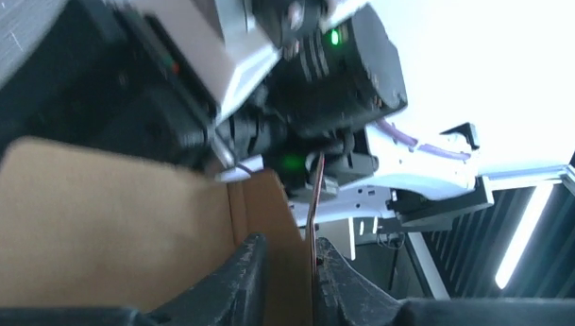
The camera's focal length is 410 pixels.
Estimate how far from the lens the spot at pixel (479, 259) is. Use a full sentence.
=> Looking through the camera, the spot at pixel (479, 259) is about 3.308 m away.
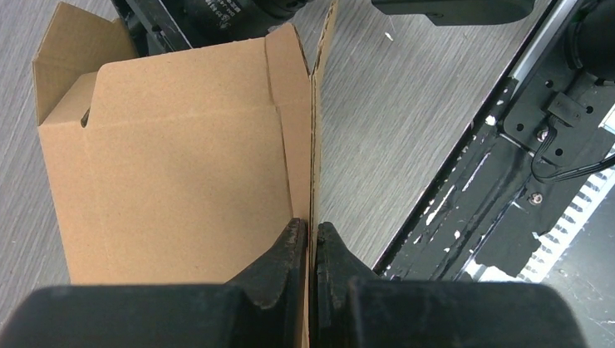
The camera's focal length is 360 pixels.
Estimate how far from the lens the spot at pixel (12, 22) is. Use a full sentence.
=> Looking through the camera, the spot at pixel (12, 22) is about 0.299 m away.
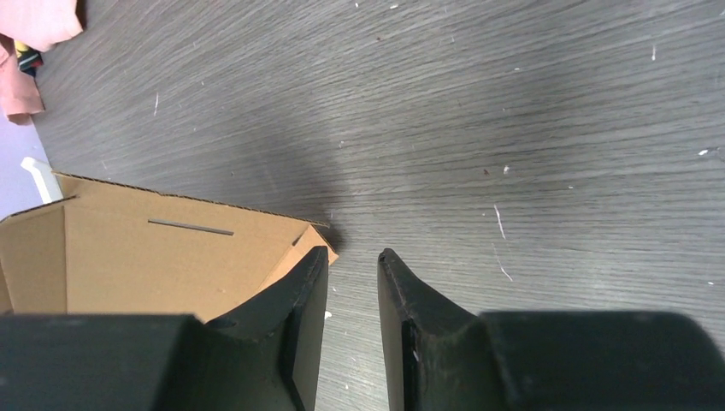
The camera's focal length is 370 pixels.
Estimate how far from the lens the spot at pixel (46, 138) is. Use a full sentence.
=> Looking through the camera, the spot at pixel (46, 138) is about 0.574 m away.
